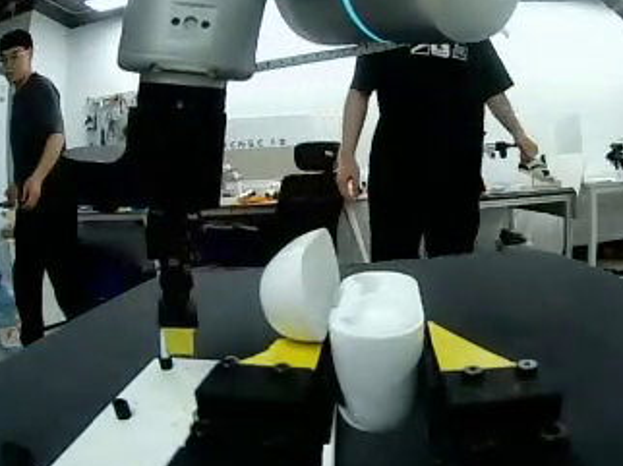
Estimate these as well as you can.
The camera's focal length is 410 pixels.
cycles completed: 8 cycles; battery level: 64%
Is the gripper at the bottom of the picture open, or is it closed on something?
It is partly open, with its yellow-tipped jaws on either side of a white object.
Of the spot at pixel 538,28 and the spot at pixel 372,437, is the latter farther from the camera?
no
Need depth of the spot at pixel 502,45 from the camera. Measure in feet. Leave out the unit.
9.0
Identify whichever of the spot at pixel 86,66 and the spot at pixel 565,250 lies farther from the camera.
spot at pixel 86,66
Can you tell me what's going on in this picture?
A gripper with yellow-tipped jaws is at a white, open-lidded case over a dark table, with a robot arm nearby and two people in dark clothes standing in the background.
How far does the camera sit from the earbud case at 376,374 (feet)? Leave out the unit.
0.3
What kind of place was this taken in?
A workshop or lab, at a dark tabletop.
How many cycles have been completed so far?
8 cycles have been completed.
